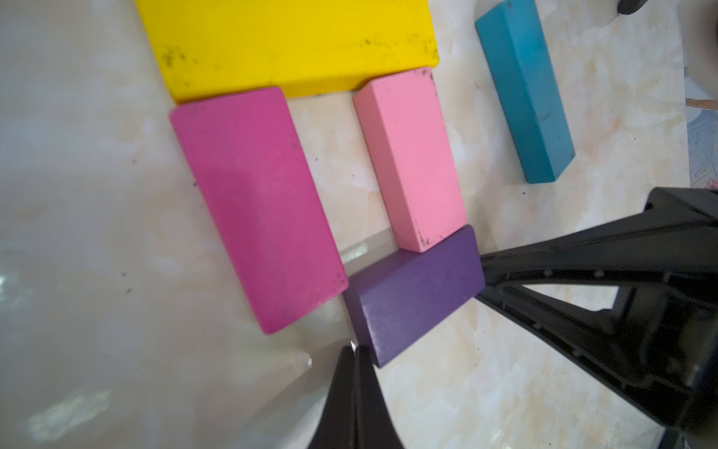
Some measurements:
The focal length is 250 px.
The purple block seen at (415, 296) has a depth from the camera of 92 mm.
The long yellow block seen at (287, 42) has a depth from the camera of 68 mm.
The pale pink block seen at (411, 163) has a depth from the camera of 90 mm.
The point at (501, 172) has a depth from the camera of 138 mm.
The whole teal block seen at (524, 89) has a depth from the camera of 124 mm.
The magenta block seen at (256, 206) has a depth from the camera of 66 mm.
